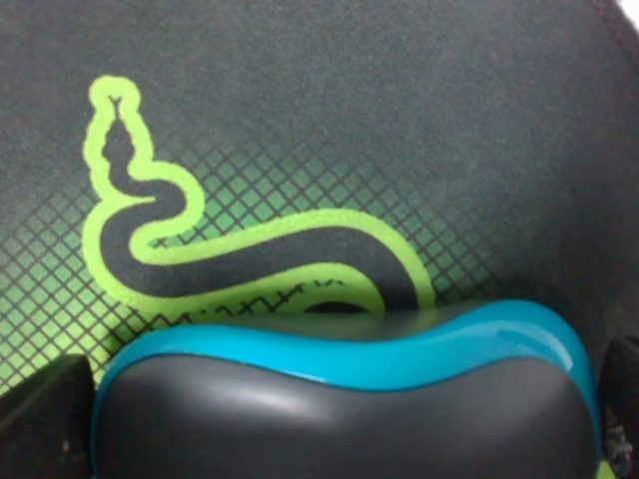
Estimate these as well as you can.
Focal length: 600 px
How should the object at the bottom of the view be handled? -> Grip it firmly but gently by its two ends, as its smooth surface could slip.
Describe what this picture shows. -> A smooth dark grey object with a glossy blue band is held between dark gripper fingers above a black mat printed with a green-outlined snake design.
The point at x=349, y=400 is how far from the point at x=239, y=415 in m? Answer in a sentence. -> I get 0.018 m.
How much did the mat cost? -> Can't tell from the photo.
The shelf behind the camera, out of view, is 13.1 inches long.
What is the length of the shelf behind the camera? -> 13.1 inches
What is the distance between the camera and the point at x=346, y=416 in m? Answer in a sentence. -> It's roughly 0.097 m from the lens.
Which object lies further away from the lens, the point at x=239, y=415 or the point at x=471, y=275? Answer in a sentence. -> The point at x=471, y=275, it's more distant.
